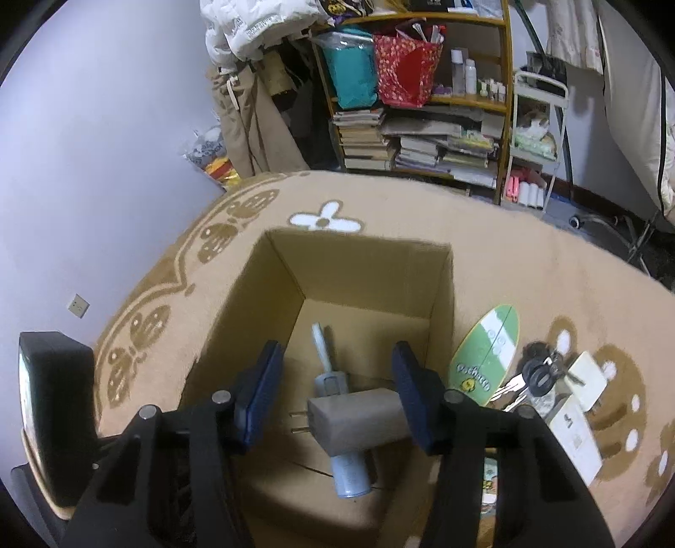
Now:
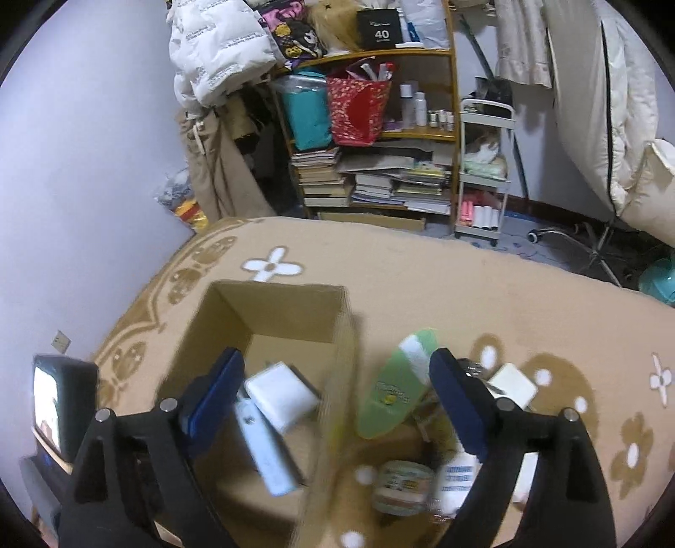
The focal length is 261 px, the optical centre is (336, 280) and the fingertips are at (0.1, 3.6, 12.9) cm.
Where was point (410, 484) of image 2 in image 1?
[487, 485]
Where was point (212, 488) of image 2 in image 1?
[244, 486]
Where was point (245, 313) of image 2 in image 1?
[300, 273]
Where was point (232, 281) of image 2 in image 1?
[293, 230]
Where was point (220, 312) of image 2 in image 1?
[271, 269]
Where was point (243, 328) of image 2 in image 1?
[295, 291]
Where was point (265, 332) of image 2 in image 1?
[321, 297]
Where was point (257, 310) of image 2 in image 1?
[318, 269]
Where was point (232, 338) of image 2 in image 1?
[281, 302]
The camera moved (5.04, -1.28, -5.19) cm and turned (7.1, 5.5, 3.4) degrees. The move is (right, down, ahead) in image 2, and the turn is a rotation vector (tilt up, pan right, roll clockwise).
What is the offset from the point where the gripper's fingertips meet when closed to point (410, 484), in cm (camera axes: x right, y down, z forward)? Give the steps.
Same point in image 1: (487, 485)
Lens distortion: too large to triangulate
Estimated depth: about 17.2 cm
Right of the camera: about 6.6 cm
Down from the camera: about 18.3 cm
Offset = (right, down, depth) - fingertips = (6.6, 18.3, 17.2) - (0.1, 3.6, 12.9) = (6.5, 14.7, 4.3) cm
Would the fingertips close on that exact spot? no
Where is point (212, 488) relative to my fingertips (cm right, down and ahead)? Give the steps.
Same point in image 1: (244, 486)
Lens distortion: too large to triangulate
Estimated depth: about 19.7 cm
Right of the camera: about -13.9 cm
Down from the camera: about 23.5 cm
Offset = (right, down, depth) - fingertips = (-13.9, 23.5, 19.7) - (0.1, 3.6, 12.9) = (-14.0, 19.9, 6.8) cm
Would the fingertips close on that exact spot? no
